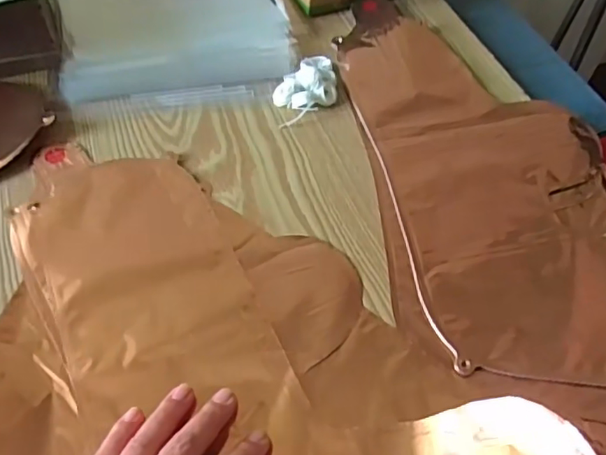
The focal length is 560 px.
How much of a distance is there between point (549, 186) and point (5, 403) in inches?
16.53

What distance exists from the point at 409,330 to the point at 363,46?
30.9cm

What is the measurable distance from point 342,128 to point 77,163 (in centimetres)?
22.3

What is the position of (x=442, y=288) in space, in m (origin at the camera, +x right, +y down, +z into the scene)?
(0.099, 0.043, 0.393)

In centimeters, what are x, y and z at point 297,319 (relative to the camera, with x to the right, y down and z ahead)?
(-0.4, 6.1, 37.4)

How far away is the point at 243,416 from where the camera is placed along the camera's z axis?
342 mm

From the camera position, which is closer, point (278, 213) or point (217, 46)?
point (278, 213)

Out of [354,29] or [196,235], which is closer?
[196,235]

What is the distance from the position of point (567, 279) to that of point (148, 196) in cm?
32.0

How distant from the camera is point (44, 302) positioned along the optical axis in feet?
1.237

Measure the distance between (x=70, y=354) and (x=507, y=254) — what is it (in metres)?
0.310

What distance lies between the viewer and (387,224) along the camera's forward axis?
16.92 inches

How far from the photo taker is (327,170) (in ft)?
1.516

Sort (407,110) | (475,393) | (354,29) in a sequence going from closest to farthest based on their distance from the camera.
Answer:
(475,393) < (407,110) < (354,29)

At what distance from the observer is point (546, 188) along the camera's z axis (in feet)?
1.484

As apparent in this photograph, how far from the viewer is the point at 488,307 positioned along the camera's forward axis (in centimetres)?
38.4

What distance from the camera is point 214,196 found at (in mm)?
440

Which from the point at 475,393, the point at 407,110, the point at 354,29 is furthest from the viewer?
the point at 354,29

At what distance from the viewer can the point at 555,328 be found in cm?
37.8

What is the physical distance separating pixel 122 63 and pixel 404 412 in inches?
15.38

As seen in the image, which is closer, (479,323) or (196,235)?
(479,323)

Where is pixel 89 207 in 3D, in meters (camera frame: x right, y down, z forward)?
(-0.162, -0.015, 0.427)

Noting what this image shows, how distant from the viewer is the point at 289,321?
37.3cm
